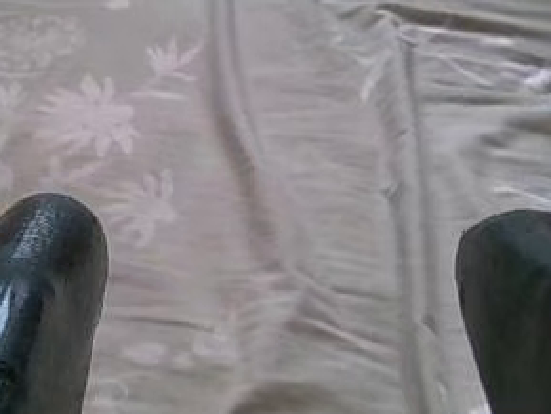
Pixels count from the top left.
I want the one farther from the camera, pixel (x=92, y=37) or pixel (x=326, y=405).
[1] pixel (x=326, y=405)
[2] pixel (x=92, y=37)
-> [2]
Please verify whether the lens is less than 0.4 meters from pixel (x=222, y=207).
[1] No
[2] Yes
-> [1]
Which one is deeper in the image, pixel (x=323, y=315) or pixel (x=214, y=111)?
[1] pixel (x=214, y=111)
[2] pixel (x=323, y=315)
-> [1]
need distance pixel (x=243, y=123) to pixel (x=92, y=37)
[1] 0.17 meters
[2] 0.12 meters
[3] 0.24 meters
-> [1]
Hey, which is nearer the camera, pixel (x=243, y=123) or pixel (x=372, y=35)?
[1] pixel (x=372, y=35)
[2] pixel (x=243, y=123)
-> [2]
Estimate the real-world distance between pixel (x=222, y=207) and pixel (x=372, y=35).
[1] 0.26 meters
[2] 0.41 meters
[3] 0.66 meters
-> [1]
